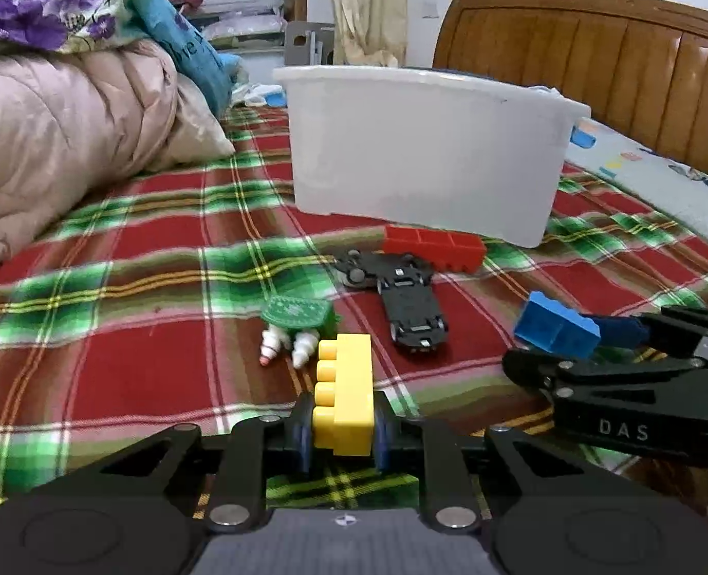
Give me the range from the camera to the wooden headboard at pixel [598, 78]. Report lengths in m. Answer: around 0.836 m
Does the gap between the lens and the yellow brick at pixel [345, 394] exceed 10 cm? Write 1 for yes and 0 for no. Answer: 1
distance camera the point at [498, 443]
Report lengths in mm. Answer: around 84 mm
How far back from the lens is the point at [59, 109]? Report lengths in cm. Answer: around 30.3 cm
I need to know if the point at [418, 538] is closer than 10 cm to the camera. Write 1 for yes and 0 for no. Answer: 1
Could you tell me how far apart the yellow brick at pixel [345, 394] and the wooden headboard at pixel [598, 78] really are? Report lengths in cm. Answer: around 120.8 cm
